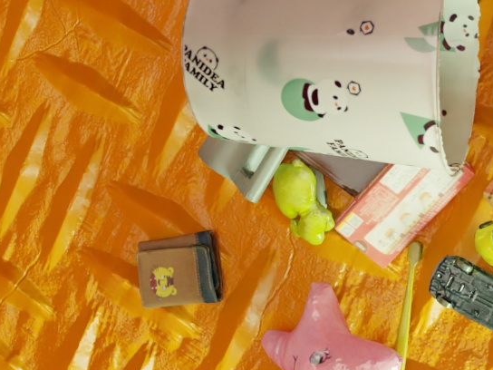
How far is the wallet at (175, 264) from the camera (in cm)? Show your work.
Edges: (137, 269), (221, 269)
True span ≈ 10.5 cm
Apparent span = 221 − 137 = 84 px
Focal length ≈ 830 px
Depth = focal length × true span ÷ apparent span = 830 × 10.5 ÷ 84 = 103.8 cm
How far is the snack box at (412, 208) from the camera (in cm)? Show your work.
Edges: (465, 163), (373, 261)
True span ≈ 14.8 cm
Apparent span = √((465 − 373)² + (261 − 163)²) = 134 px
Depth = focal length × true span ÷ apparent span = 830 × 14.8 ÷ 134 = 91.7 cm
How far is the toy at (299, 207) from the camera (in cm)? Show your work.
Edges: (293, 159), (315, 245)
True span ≈ 10.3 cm
Apparent span = √((315 − 293)² + (245 − 159)²) = 89 px
Depth = focal length × true span ÷ apparent span = 830 × 10.3 ÷ 89 = 96.1 cm
